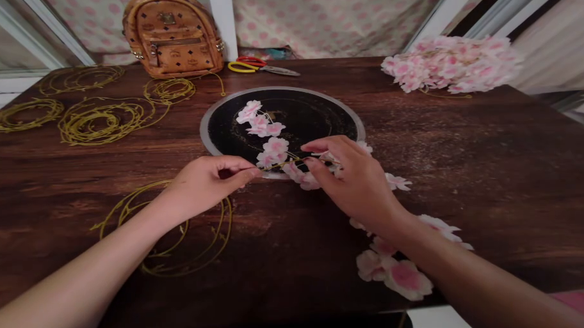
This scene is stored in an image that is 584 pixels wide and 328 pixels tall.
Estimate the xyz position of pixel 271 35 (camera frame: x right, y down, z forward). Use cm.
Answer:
(-5.9, -51.0, 52.7)

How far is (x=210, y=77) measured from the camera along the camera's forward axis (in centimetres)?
45.8

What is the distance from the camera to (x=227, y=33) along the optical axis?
1.431 ft

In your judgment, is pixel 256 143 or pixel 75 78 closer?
pixel 256 143

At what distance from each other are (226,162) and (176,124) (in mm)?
205

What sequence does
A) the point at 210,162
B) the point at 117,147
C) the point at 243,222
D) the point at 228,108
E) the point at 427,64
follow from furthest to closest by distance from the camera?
the point at 427,64 → the point at 228,108 → the point at 117,147 → the point at 243,222 → the point at 210,162

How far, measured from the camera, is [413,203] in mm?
330

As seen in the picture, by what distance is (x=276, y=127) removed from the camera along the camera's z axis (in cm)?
35.6

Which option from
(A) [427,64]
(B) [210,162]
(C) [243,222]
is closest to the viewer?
(B) [210,162]

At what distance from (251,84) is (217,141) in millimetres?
238

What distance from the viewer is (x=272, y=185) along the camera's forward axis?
31.0 centimetres

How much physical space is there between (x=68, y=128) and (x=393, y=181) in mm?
570

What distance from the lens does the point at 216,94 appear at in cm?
41.9

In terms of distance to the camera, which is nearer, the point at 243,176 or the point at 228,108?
the point at 243,176

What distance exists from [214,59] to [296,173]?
432 mm

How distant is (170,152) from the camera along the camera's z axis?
1.032ft

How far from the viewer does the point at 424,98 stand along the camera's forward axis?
1.597ft

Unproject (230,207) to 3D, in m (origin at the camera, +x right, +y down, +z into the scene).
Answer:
(-0.086, 0.077, 0.277)

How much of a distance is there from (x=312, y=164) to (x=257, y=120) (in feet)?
0.596

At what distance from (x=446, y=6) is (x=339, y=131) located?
59.7cm

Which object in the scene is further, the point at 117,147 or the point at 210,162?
the point at 117,147

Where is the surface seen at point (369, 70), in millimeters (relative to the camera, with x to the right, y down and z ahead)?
(215, -350, 557)

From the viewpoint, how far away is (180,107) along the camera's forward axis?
1.236 ft
